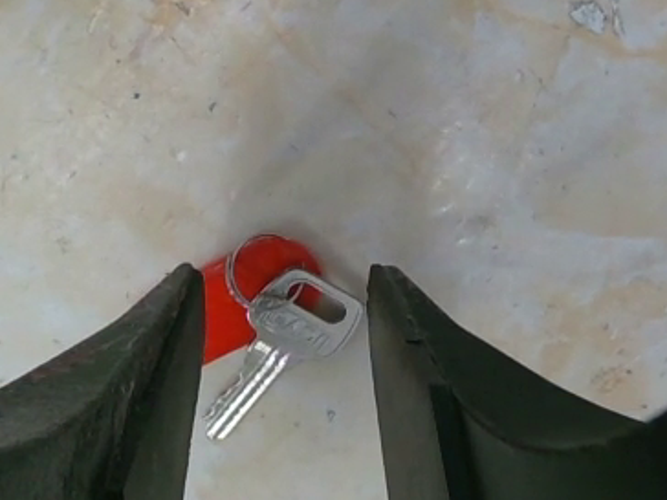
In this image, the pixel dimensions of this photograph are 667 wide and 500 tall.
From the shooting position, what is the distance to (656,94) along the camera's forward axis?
15.5cm

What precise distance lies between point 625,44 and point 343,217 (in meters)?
0.071

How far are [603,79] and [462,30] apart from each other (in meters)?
0.033

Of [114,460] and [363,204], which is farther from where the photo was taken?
[363,204]

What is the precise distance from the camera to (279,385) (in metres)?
0.180

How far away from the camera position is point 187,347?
0.413 feet

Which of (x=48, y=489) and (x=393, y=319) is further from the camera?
(x=393, y=319)

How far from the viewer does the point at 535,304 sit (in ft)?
0.567

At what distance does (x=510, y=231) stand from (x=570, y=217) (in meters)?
0.014

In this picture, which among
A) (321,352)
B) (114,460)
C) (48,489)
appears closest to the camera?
(48,489)

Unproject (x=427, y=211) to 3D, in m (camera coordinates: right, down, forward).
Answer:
(0.021, -0.009, 0.163)

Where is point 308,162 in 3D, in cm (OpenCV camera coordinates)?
(-0.6, -2.0, 15.9)

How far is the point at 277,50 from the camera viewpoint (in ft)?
0.490

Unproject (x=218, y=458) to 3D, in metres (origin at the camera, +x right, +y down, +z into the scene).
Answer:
(-0.029, 0.053, 0.188)

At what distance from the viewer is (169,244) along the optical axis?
165mm

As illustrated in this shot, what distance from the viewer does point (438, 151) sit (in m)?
0.158

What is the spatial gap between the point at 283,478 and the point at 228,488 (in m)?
0.015

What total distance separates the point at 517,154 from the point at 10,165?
0.114m

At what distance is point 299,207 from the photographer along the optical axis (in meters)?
0.163

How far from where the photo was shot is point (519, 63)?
151mm

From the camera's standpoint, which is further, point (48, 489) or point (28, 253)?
point (28, 253)

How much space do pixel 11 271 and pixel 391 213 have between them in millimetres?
90

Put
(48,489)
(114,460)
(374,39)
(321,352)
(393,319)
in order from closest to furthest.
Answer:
(48,489) → (114,460) → (393,319) → (374,39) → (321,352)
